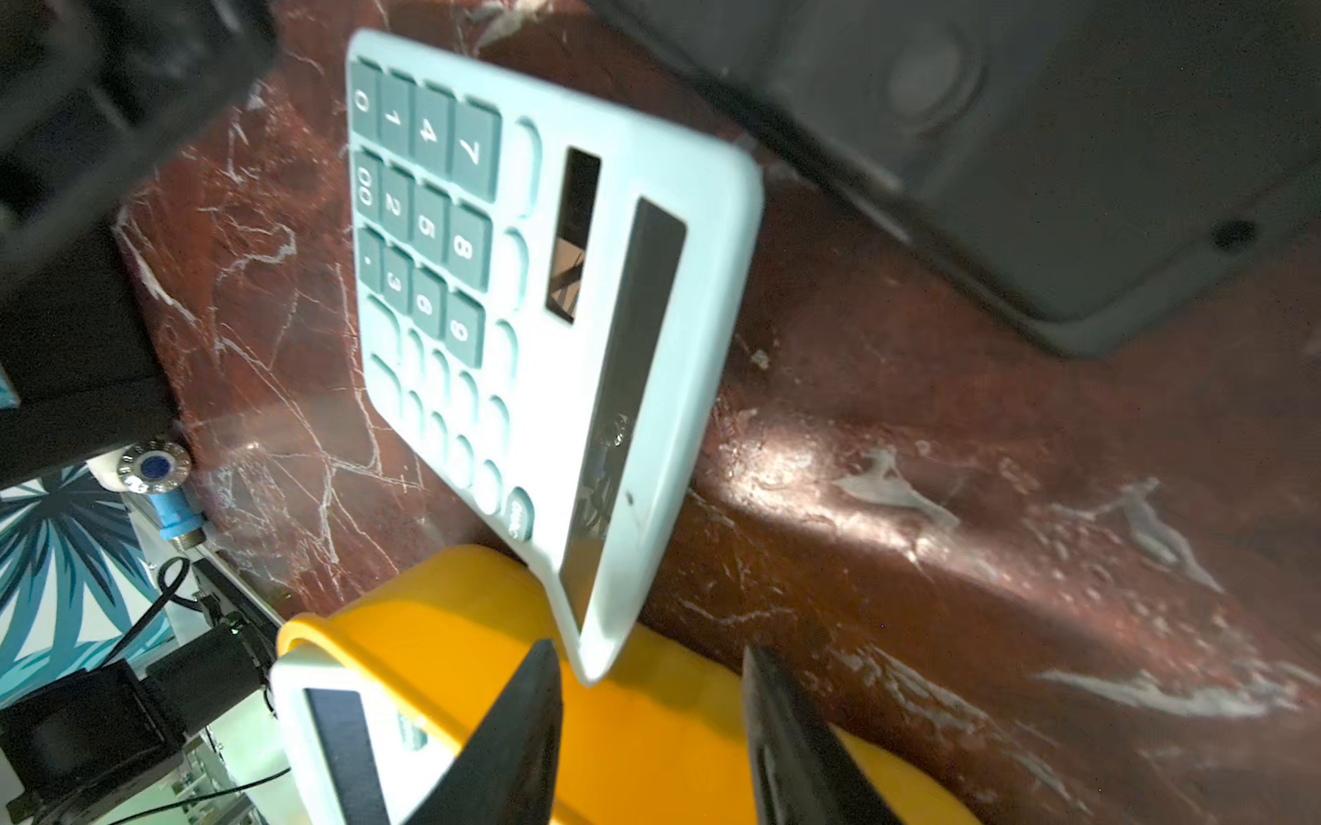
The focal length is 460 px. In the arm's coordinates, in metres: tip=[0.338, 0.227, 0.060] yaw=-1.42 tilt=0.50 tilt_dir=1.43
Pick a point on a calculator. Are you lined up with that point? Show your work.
Calculator: at (557, 221)
Where the gripper would land: (729, 542)
Gap right in the image ≈ -0.033 m
Gap up in the image ≈ 0.082 m
Image right, in the arm's axes = (cos(yaw), sin(yaw)) = (cos(-1.42), sin(-1.42)) = (0.150, -0.989)
Image up, in the arm's axes = (-sin(yaw), cos(yaw)) = (0.989, 0.150)
Move = gap right × image right + gap up × image up = -0.033 × (0.150, -0.989) + 0.082 × (0.989, 0.150) = (0.076, 0.045) m
New position = tip + move = (0.338, 0.227) + (0.076, 0.045) = (0.414, 0.272) m
Distance to move = √(0.076² + 0.045²) = 0.088 m
Lined up (within 0.02 m)? 0.088 ≥ 0.02, so no
